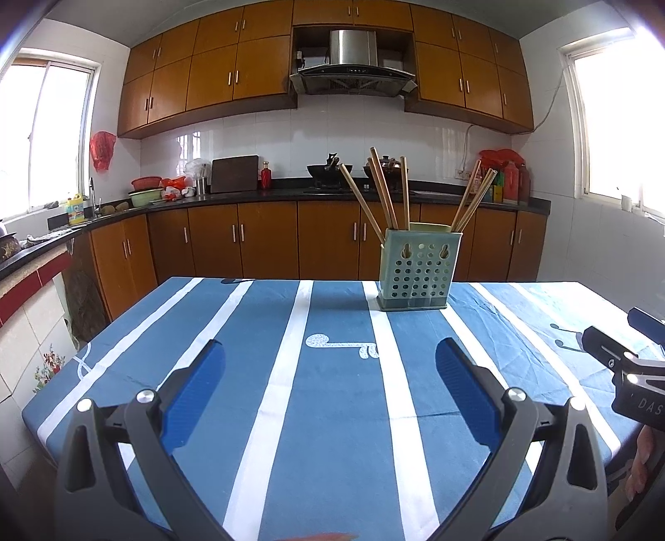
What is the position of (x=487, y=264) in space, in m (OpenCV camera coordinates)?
(1.144, -0.055, 1.624)

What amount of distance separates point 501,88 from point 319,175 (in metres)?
1.73

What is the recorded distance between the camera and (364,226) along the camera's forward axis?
155.1cm

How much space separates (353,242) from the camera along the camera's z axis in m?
1.59

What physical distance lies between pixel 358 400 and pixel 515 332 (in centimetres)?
30.9

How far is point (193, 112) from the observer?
1.51 m

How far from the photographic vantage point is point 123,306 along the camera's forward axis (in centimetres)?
126.1

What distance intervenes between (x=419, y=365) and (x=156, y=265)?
2.01 metres

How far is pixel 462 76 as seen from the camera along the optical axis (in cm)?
133.5

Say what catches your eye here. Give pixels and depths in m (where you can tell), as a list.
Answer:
- green perforated utensil holder (419, 268): 0.413 m
- tiled ledge (29, 299)

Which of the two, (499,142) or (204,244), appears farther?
(499,142)

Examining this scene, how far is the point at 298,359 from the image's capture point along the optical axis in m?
0.32

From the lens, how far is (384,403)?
0.802 feet

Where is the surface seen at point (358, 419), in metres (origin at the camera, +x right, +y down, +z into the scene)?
(0.027, 0.148, 0.224)

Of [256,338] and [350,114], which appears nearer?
[256,338]

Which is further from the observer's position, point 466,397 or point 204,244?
point 204,244

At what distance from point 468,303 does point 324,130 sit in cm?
188.9

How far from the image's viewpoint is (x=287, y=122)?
1.84m
